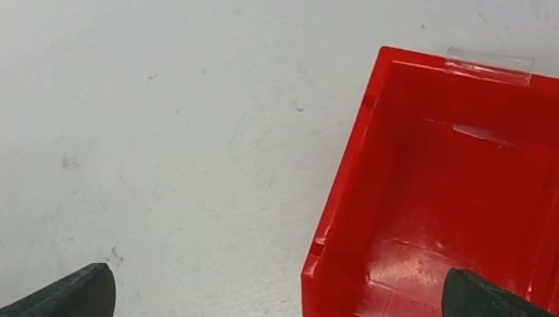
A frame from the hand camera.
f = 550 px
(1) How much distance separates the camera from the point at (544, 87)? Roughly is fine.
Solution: 28cm
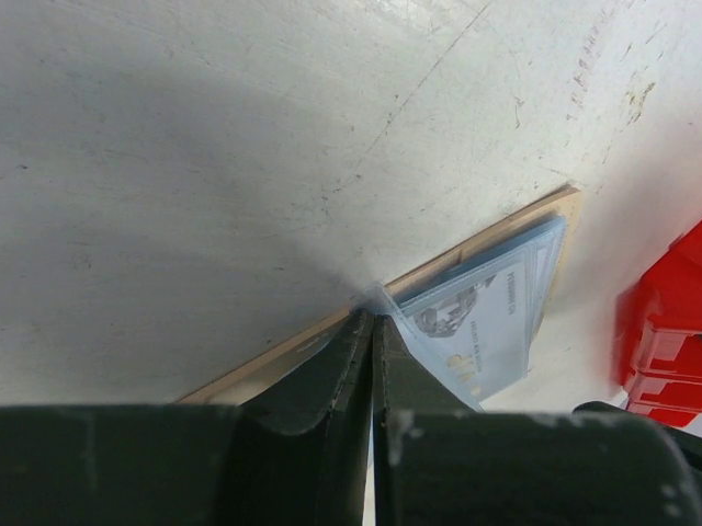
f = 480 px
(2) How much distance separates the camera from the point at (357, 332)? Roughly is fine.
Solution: 12cm
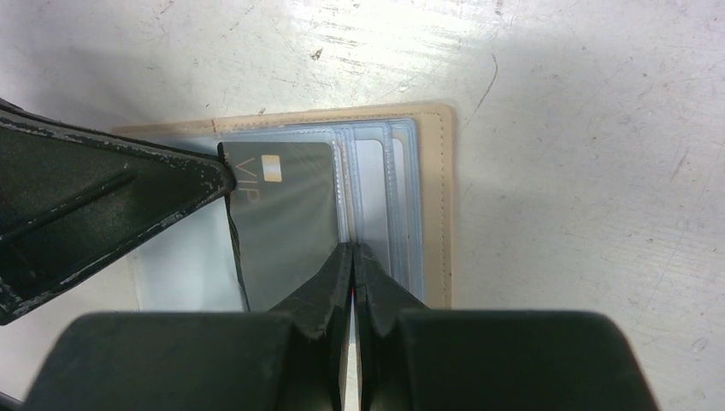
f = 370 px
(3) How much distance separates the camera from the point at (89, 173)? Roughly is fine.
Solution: 13cm
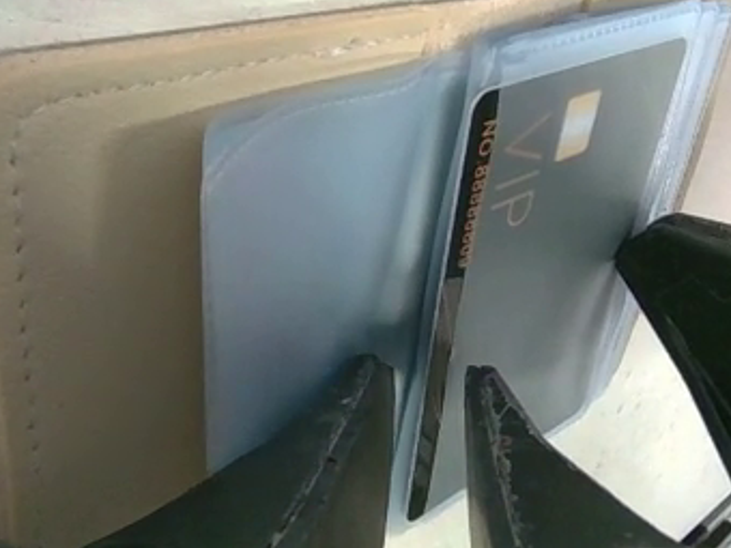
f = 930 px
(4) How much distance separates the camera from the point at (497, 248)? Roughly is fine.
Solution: 15cm
